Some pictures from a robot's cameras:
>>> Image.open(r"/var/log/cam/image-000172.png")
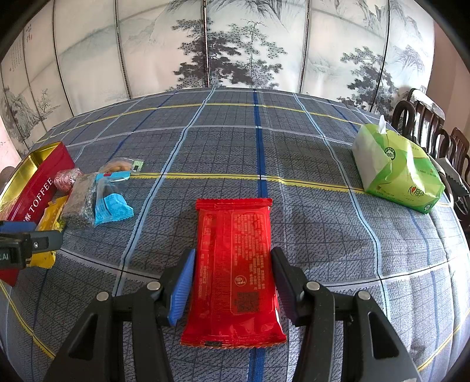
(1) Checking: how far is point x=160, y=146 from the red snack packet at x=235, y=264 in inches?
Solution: 7.3 in
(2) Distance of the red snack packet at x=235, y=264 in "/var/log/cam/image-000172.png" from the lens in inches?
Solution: 4.2 in
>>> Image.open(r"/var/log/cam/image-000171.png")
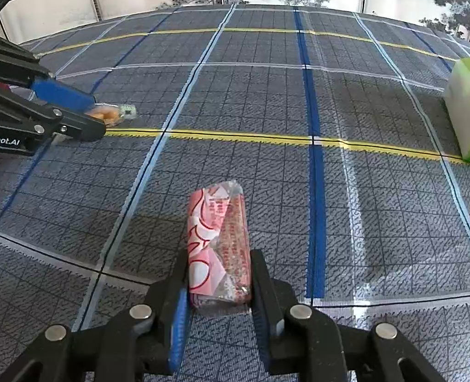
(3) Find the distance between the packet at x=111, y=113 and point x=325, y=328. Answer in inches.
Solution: 7.9 in
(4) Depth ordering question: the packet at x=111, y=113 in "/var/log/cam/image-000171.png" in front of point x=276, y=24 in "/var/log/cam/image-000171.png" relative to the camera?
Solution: Yes
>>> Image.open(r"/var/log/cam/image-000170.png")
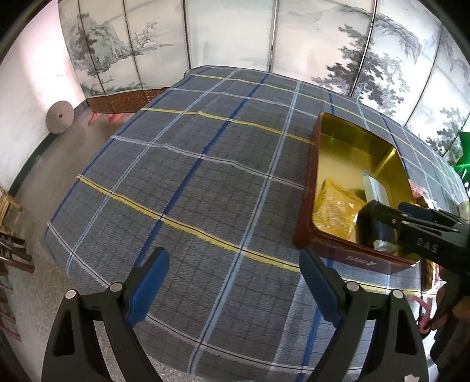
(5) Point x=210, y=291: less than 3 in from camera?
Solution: No
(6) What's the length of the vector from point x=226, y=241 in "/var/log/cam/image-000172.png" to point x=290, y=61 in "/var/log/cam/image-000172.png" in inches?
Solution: 37.9 in
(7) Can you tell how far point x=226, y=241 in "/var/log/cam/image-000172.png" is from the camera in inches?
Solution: 4.6 in
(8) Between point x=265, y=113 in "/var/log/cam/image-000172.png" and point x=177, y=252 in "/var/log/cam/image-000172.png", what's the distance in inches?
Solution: 10.7 in
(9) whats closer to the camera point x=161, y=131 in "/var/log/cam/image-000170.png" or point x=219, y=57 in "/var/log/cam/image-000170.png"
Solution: Point x=161, y=131 in "/var/log/cam/image-000170.png"
